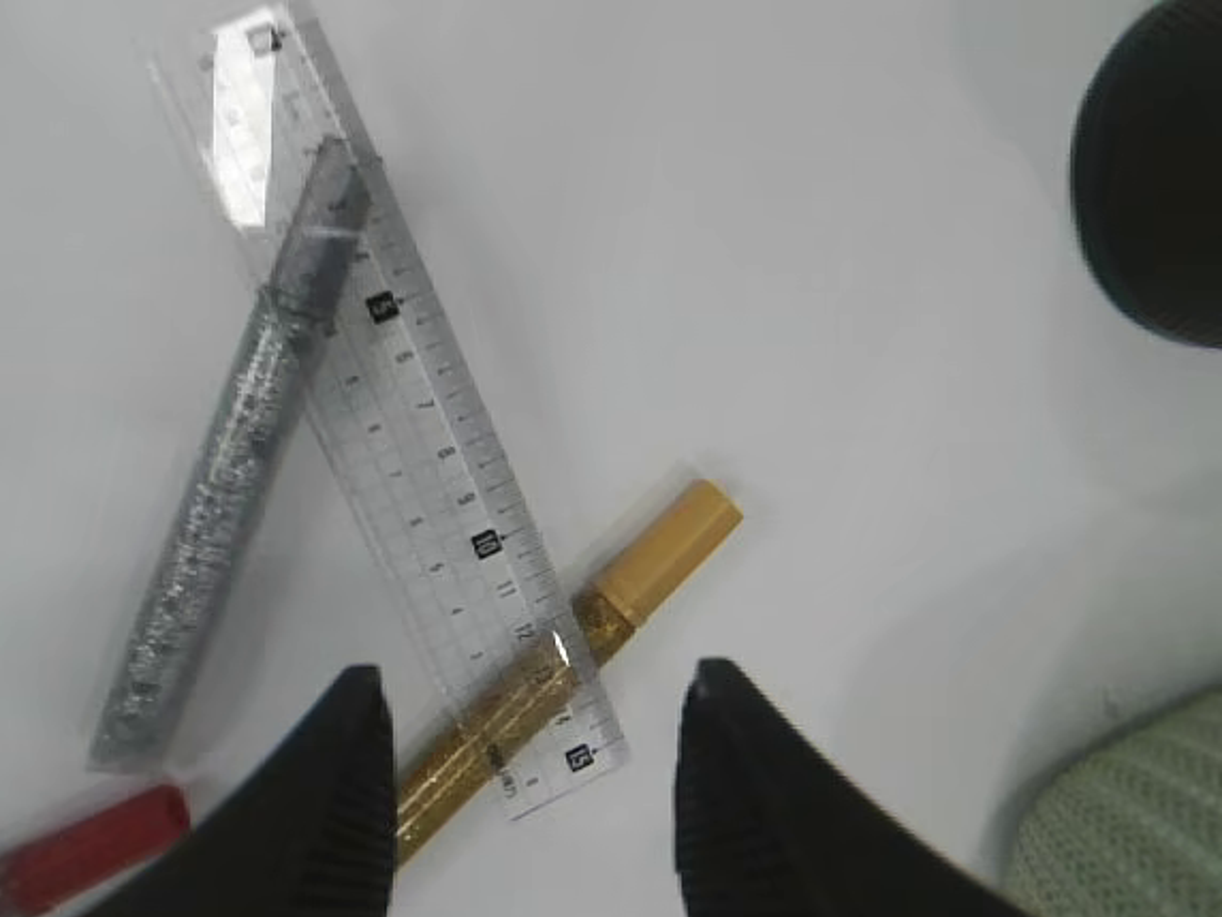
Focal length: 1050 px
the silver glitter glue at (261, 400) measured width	1.4 cm.
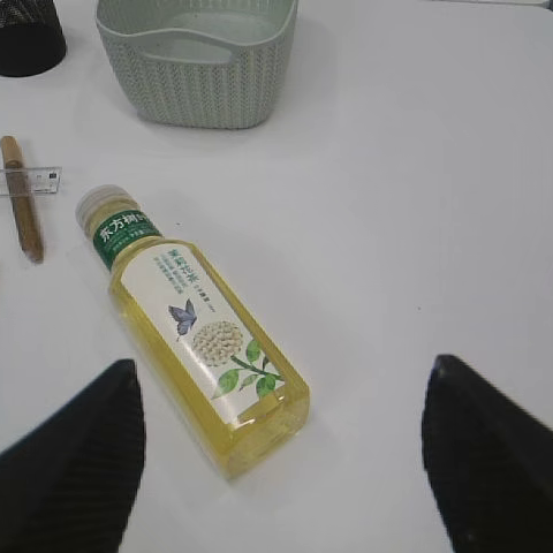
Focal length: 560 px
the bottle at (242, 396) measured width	5.8 cm.
